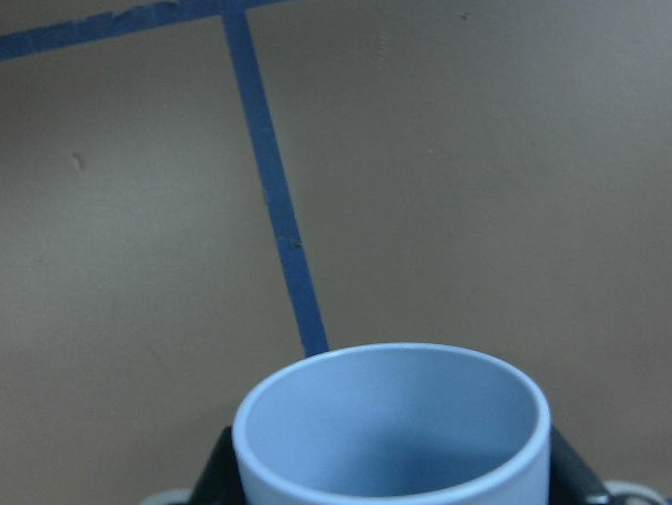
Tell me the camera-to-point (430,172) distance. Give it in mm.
~207 mm
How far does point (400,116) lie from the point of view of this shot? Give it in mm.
~208 mm
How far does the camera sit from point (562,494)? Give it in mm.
~123 mm
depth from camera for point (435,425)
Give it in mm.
~203 mm
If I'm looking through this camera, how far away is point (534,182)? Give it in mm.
~209 mm
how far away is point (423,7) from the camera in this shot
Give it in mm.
~209 mm
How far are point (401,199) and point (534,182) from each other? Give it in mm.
~55 mm
